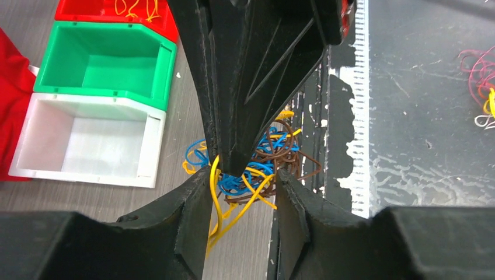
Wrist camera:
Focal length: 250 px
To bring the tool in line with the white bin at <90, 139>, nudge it left.
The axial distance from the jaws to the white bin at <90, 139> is 0.19 meters.
